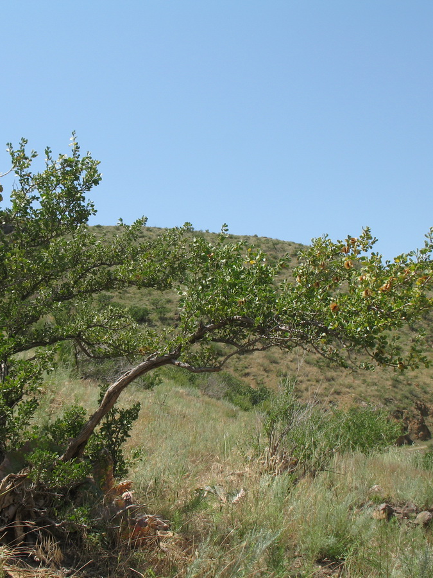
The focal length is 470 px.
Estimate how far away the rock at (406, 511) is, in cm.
653.9
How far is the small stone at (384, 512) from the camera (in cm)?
610.2
